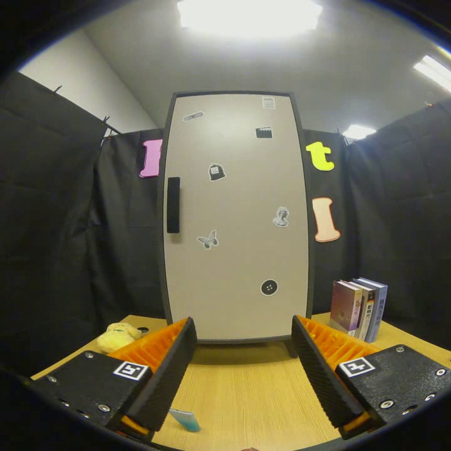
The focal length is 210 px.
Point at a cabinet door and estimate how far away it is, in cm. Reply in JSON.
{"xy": [235, 216], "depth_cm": 47.0}
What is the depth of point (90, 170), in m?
1.033
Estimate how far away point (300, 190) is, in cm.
48.1
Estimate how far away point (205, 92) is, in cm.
46.6
